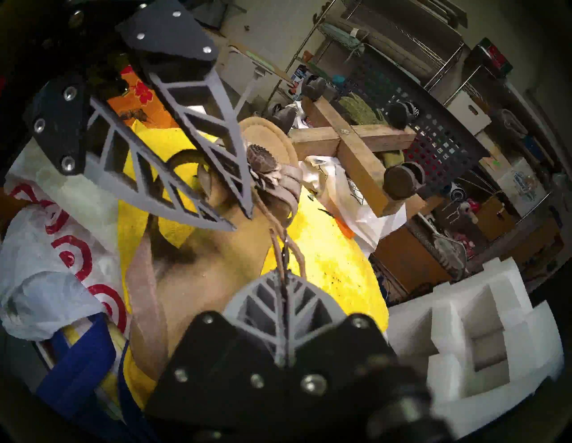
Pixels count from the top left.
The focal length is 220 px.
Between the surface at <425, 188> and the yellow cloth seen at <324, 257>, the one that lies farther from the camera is the surface at <425, 188>.
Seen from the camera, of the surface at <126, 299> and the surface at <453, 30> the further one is the surface at <453, 30>.
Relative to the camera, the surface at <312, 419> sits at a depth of 41 mm.
